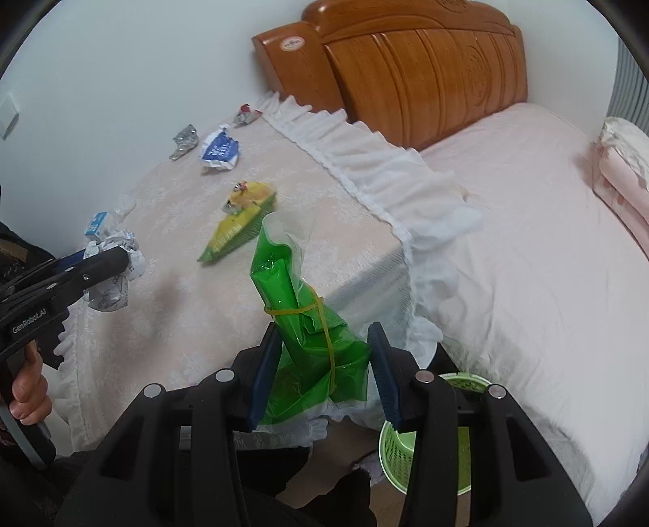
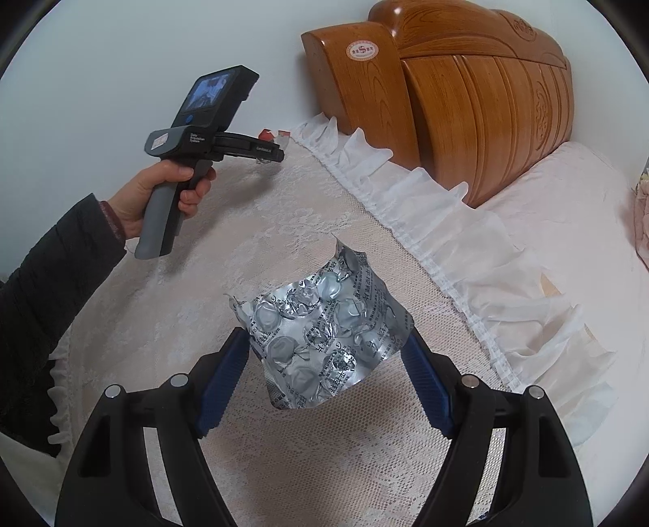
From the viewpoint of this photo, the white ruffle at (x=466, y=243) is 20.0 centimetres away.
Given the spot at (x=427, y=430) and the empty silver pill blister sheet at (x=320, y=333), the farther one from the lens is the spot at (x=427, y=430).
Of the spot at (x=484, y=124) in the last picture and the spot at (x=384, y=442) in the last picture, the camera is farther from the spot at (x=484, y=124) in the last picture.
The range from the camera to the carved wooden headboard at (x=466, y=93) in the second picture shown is 35.4 centimetres.
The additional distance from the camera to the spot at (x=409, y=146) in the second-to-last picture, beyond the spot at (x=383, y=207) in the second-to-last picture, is 45.1 centimetres.
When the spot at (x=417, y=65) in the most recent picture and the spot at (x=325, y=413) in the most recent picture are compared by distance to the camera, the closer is the spot at (x=325, y=413) in the most recent picture.
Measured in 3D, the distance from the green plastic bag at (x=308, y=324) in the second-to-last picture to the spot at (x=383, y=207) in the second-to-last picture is 17.5 centimetres.
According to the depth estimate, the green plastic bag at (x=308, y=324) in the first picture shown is 11.8 centimetres from the camera.
